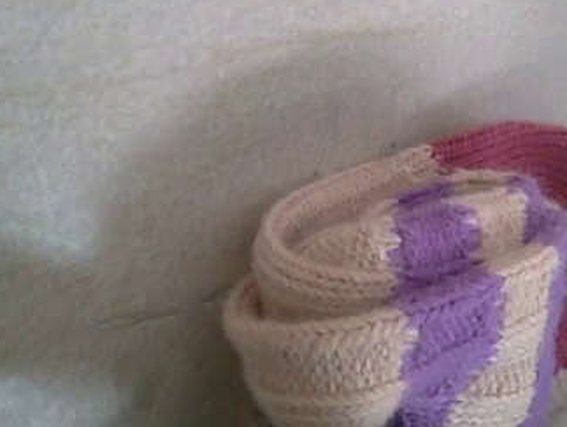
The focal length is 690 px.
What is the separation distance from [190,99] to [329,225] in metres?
0.024

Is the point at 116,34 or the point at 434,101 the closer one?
the point at 116,34

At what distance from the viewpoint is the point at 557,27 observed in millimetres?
133

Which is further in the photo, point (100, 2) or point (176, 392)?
point (176, 392)

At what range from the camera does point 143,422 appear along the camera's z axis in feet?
0.296

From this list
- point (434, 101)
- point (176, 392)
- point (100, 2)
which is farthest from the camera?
point (434, 101)

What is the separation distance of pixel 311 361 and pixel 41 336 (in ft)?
0.100

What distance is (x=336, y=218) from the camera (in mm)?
92

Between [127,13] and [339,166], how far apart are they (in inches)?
1.58

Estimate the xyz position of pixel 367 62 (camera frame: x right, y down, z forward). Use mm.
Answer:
(13, -22, 101)

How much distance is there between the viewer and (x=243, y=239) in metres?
0.094

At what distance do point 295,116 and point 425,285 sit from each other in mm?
31

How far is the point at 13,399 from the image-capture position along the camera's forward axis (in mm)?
78

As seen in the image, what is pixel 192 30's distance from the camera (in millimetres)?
81

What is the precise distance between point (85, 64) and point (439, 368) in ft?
0.171

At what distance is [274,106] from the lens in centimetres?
9.2

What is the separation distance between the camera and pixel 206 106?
0.278ft

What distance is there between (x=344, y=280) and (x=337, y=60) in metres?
0.035

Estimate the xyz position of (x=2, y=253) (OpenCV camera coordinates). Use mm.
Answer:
(-29, 4, 73)

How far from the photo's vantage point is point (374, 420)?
0.074 m

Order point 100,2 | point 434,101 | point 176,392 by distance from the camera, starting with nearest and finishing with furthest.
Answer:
point 100,2 → point 176,392 → point 434,101

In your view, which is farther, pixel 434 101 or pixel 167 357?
pixel 434 101

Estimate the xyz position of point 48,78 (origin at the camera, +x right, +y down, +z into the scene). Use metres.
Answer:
(-0.024, -0.014, 0.071)
